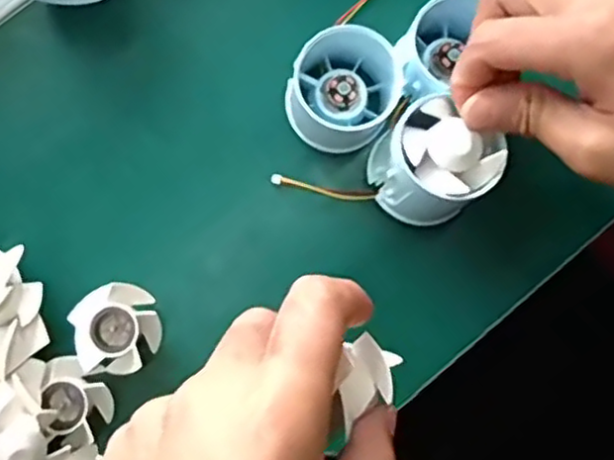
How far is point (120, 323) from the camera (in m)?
0.33
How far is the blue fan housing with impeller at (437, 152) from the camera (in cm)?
32.4
